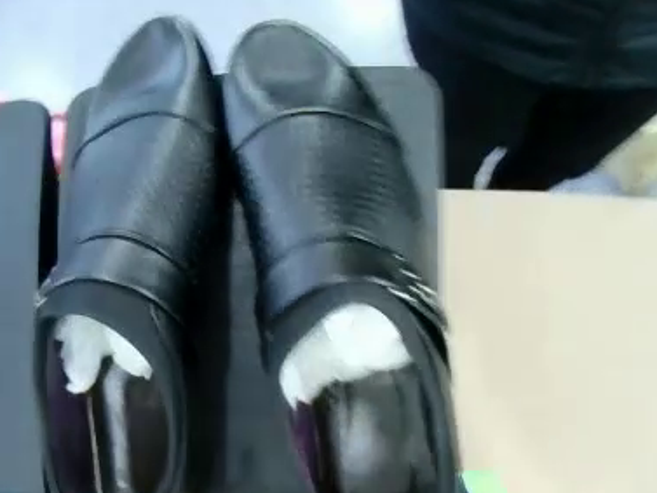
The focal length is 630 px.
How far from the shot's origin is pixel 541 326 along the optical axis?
1.329 ft

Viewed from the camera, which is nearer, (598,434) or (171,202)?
(171,202)

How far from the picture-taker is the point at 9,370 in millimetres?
333

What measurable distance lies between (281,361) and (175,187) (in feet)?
0.324

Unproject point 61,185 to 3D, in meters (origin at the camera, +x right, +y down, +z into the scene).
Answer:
(-0.151, -0.038, 0.340)

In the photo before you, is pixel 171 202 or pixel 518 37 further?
pixel 518 37

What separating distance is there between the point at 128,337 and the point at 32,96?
5.487 feet

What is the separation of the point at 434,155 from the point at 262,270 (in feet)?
0.402

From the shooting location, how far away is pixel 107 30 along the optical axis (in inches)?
67.34

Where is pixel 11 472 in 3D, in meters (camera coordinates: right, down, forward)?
(-0.190, 0.133, 0.327)

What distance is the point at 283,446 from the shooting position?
0.323 meters

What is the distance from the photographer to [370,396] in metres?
0.248

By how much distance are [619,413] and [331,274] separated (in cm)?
25.8

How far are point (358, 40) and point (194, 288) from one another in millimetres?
1454

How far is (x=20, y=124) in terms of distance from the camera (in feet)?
1.144

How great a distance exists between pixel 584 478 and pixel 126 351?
0.294 metres

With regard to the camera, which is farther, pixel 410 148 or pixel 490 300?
pixel 490 300

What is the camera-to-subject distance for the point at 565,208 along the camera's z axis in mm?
433

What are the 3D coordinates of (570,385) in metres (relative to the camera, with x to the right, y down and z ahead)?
(0.161, 0.088, 0.390)

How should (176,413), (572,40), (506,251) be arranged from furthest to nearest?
1. (572,40)
2. (506,251)
3. (176,413)

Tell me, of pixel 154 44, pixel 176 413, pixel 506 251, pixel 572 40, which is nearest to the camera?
pixel 176 413

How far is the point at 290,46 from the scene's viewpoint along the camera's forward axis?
311 millimetres

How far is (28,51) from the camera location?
171.9 centimetres
